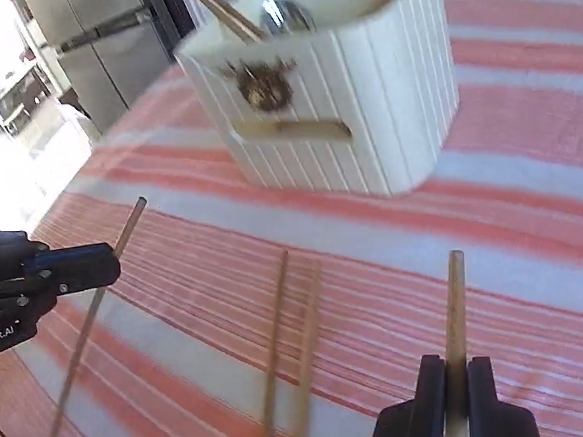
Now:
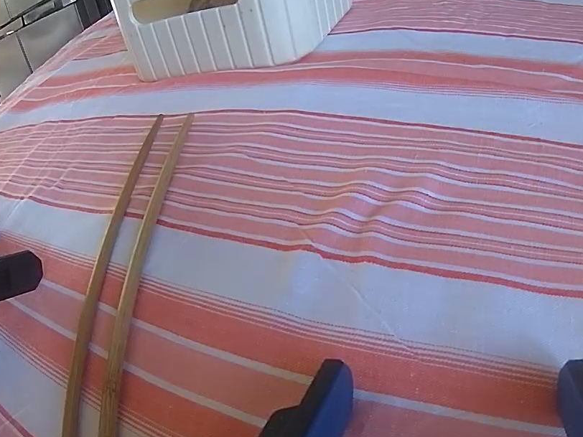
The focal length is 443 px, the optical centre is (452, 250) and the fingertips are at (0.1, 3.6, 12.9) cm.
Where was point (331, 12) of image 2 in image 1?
[442, 129]
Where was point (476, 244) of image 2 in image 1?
out of view
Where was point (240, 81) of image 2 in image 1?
[360, 215]
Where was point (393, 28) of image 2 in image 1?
[505, 151]
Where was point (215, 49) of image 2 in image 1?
[328, 173]
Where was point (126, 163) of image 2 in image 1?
[261, 306]
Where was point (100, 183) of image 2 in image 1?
[239, 324]
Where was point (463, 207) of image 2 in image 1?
[573, 405]
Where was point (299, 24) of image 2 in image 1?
[414, 157]
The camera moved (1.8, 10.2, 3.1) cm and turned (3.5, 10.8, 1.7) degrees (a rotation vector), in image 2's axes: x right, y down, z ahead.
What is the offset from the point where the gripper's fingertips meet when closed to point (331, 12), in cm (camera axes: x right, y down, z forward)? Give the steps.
In image 1: (442, 129)
Lens distortion: too large to triangulate
Depth by eye ≈ 27.4 cm
Right of the camera ≈ -8.6 cm
Down from the camera ≈ -17.0 cm
From the fingertips = (right, down, depth) - fingertips = (-8.6, -17.0, 27.4) - (0.1, 3.6, 12.9) = (-8.7, -20.6, 14.5) cm
Between the fingers? no
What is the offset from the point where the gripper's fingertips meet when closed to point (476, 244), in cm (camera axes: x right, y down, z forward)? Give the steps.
In image 1: out of view, so can't triangulate
Depth by eye ≈ 15.5 cm
Right of the camera = (x - centre x) · depth / focal length = (476 - 452) · 15.5 / 443 = 0.8 cm
Down from the camera = (y - centre y) · depth / focal length = (244 - 250) · 15.5 / 443 = -0.2 cm
From the fingertips = (right, down, depth) - fingertips = (0.8, -0.2, 15.5) - (0.1, 3.6, 12.9) = (0.7, -3.8, 2.6) cm
Between the fingers? no
